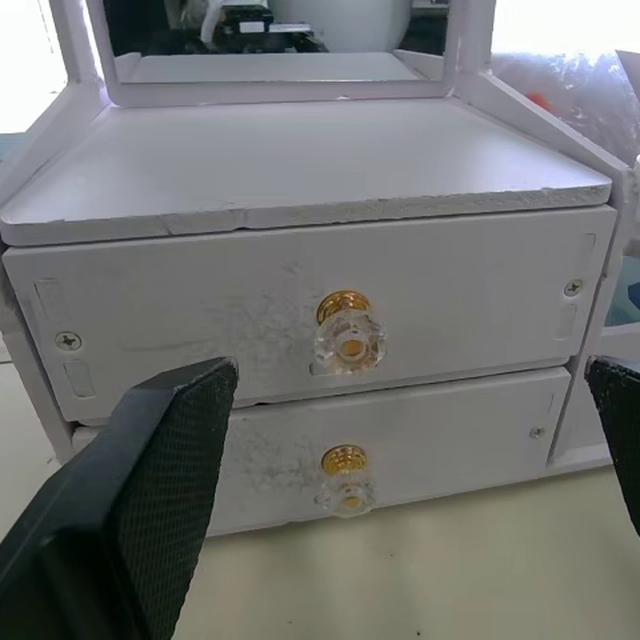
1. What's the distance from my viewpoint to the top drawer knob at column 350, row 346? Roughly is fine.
around 13 cm
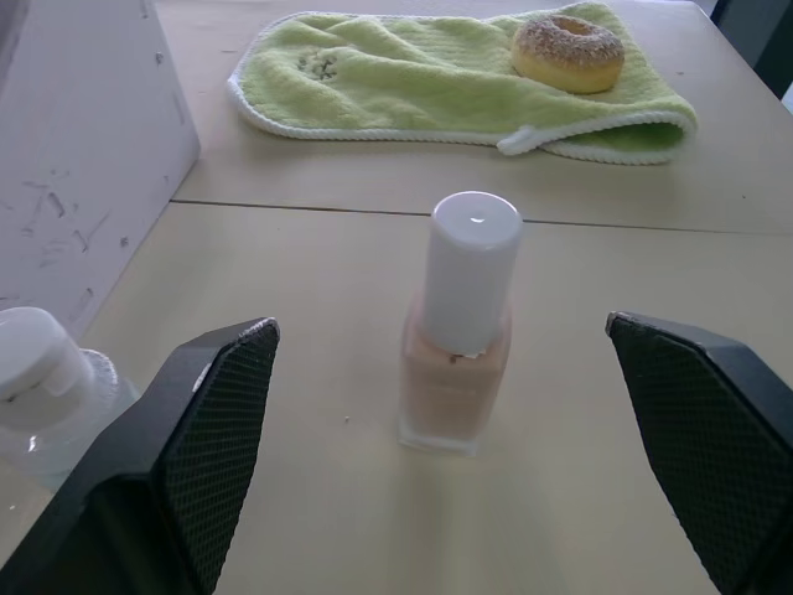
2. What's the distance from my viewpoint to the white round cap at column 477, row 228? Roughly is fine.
around 13 cm
